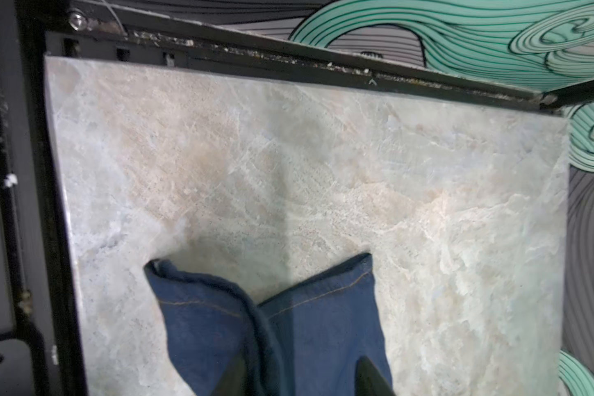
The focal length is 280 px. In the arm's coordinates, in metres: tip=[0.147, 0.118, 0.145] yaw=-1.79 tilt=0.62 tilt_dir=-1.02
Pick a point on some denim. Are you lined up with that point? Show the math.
Denim: at (301, 337)
Spot straight below the gripper: (222, 267)
Gap right in the image ≈ 0.068 m
Gap up in the image ≈ -0.066 m
Image right, in the arm's axes = (cos(yaw), sin(yaw)) = (cos(-1.79), sin(-1.79)) = (-0.217, -0.976)
Image up, in the arm's axes = (-sin(yaw), cos(yaw)) = (0.976, -0.217)
Move = gap right × image right + gap up × image up = 0.068 × (-0.217, -0.976) + (-0.066) × (0.976, -0.217) = (-0.079, -0.052) m
Goal = tip + move = (0.147, 0.118) + (-0.079, -0.052) = (0.068, 0.066) m
Distance to move = √((-0.079)² + (-0.052)²) = 0.095 m
Lined up (within 0.02 m)? 0.095 ≥ 0.02, so no
